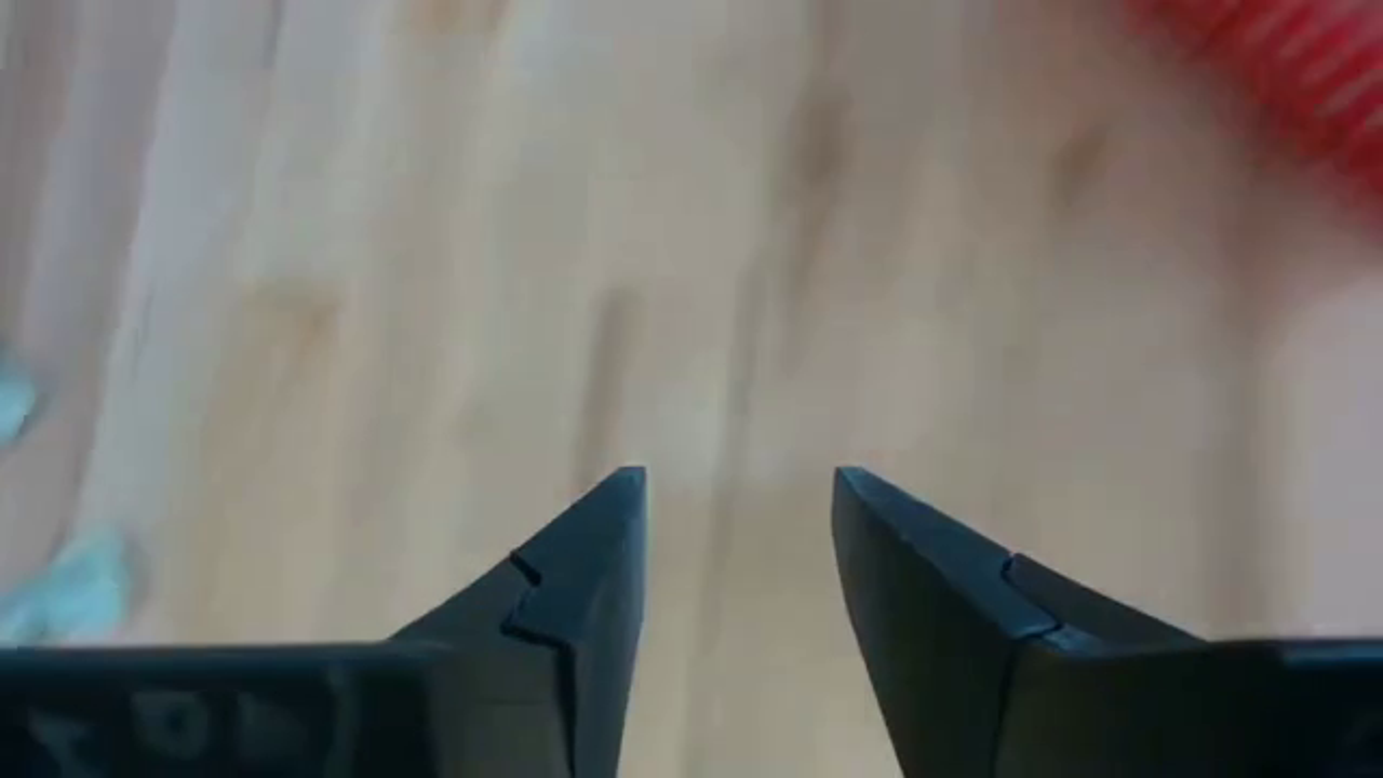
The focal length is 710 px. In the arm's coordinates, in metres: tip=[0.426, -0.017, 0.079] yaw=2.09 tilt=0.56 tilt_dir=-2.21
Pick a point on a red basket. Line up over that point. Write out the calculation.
Red basket: at (1299, 46)
Spot straight below the gripper: (802, 498)
Offset right in the image ≈ 0.101 m
Offset up in the image ≈ 0.086 m
Image right, in the arm's axes = (cos(yaw), sin(yaw)) = (cos(2.09), sin(2.09)) = (-0.496, 0.868)
Image up, in the arm's axes = (-sin(yaw), cos(yaw)) = (-0.868, -0.496)
Move = offset right * image right + offset up * image up = 0.101 * (-0.496, 0.868) + 0.086 * (-0.868, -0.496) = (-0.125, 0.045) m
Goal = tip + move = (0.426, -0.017) + (-0.125, 0.045) = (0.301, 0.028) m
Length of the move = sqrt((-0.125)^2 + 0.045^2) = 0.133 m
Lined up before moving (within 0.02 m)? 0.133 >= 0.02, so no
